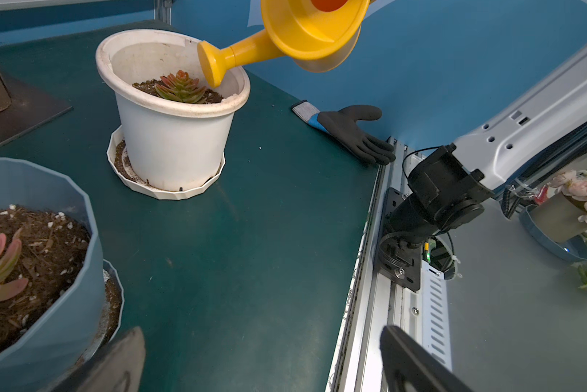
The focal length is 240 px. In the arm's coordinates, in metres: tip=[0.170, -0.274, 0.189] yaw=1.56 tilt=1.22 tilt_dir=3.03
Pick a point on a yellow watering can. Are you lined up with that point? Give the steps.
Yellow watering can: at (311, 22)
Spot straight below the gripper: (209, 390)
Error right in the picture ≈ 0.030 m
Error up in the picture ≈ 0.216 m
Picture right, in the arm's axes = (cos(yaw), sin(yaw)) = (cos(1.56), sin(1.56)) = (0.011, 1.000)
Picture up, in the arm's axes = (-sin(yaw), cos(yaw)) = (-1.000, 0.011)
Move = error right × picture right + error up × picture up = 0.030 × (0.011, 1.000) + 0.216 × (-1.000, 0.011) = (-0.216, 0.032) m
Target = tip + move = (0.170, -0.274) + (-0.216, 0.032) = (-0.046, -0.242) m
Length of the move = √((-0.216)² + 0.032²) = 0.218 m
Lined up (within 0.02 m)? 0.218 ≥ 0.02, so no
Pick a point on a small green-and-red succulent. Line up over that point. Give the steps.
Small green-and-red succulent: at (180, 88)
Spot straight below the gripper: (209, 390)
Error right in the picture ≈ -0.086 m
Error up in the picture ≈ 0.252 m
Picture right, in the arm's axes = (cos(yaw), sin(yaw)) = (cos(1.56), sin(1.56)) = (0.011, 1.000)
Picture up, in the arm's axes = (-sin(yaw), cos(yaw)) = (-1.000, 0.011)
Move = error right × picture right + error up × picture up = -0.086 × (0.011, 1.000) + 0.252 × (-1.000, 0.011) = (-0.253, -0.083) m
Target = tip + move = (0.170, -0.274) + (-0.253, -0.083) = (-0.083, -0.357) m
Length of the move = √((-0.253)² + (-0.083)²) = 0.266 m
Lined up before moving (within 0.02 m)? 0.266 ≥ 0.02, so no
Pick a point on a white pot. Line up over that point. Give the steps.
White pot: at (174, 136)
Spot straight below the gripper: (209, 390)
Error right in the picture ≈ -0.078 m
Error up in the picture ≈ 0.193 m
Picture right, in the arm's axes = (cos(yaw), sin(yaw)) = (cos(1.56), sin(1.56)) = (0.011, 1.000)
Picture up, in the arm's axes = (-sin(yaw), cos(yaw)) = (-1.000, 0.011)
Move = error right × picture right + error up × picture up = -0.078 × (0.011, 1.000) + 0.193 × (-1.000, 0.011) = (-0.194, -0.076) m
Target = tip + move = (0.170, -0.274) + (-0.194, -0.076) = (-0.024, -0.350) m
Length of the move = √((-0.194)² + (-0.076)²) = 0.208 m
Lined up before moving (within 0.02 m)? 0.208 ≥ 0.02, so no
